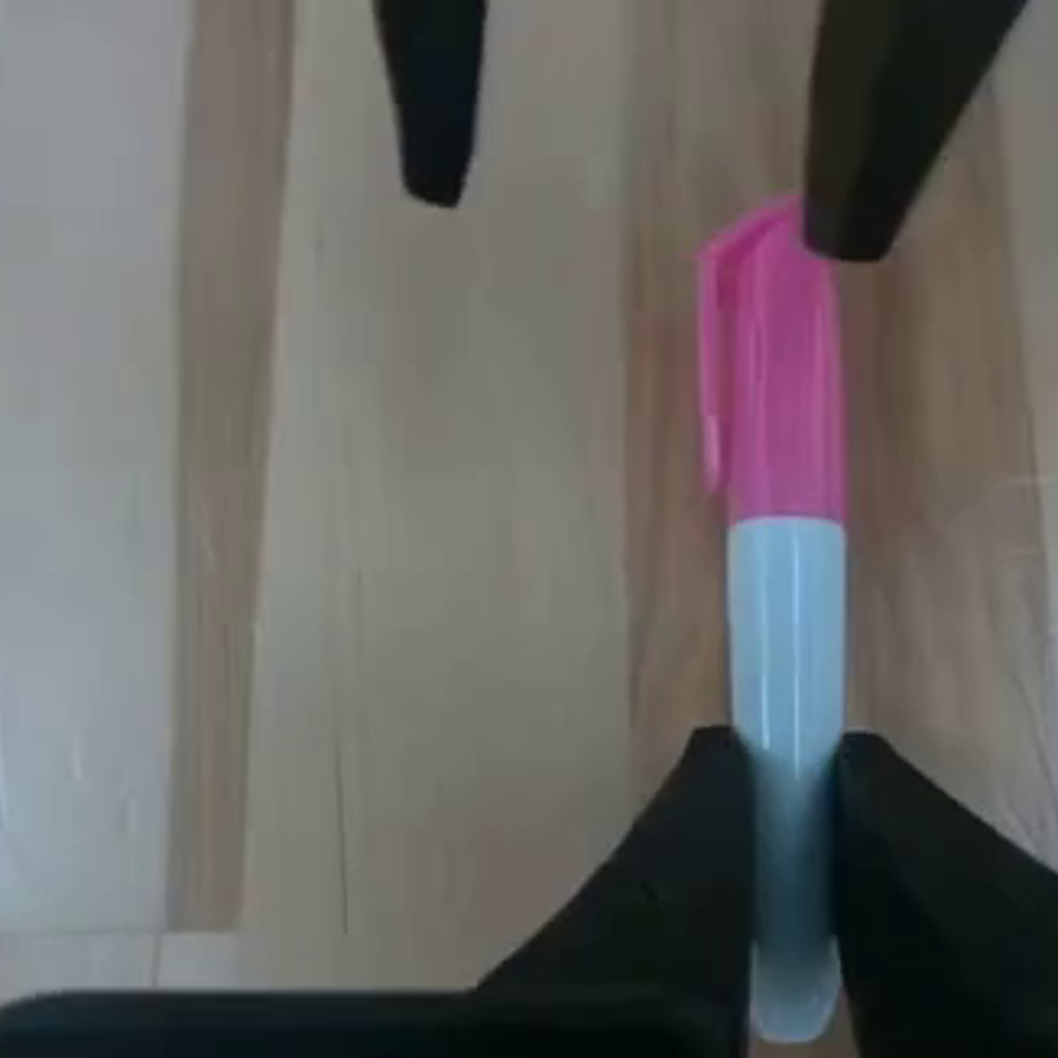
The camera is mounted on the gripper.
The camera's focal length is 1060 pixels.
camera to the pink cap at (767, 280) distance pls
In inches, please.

4.3 in

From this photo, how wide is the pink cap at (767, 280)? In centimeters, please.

1.5 cm

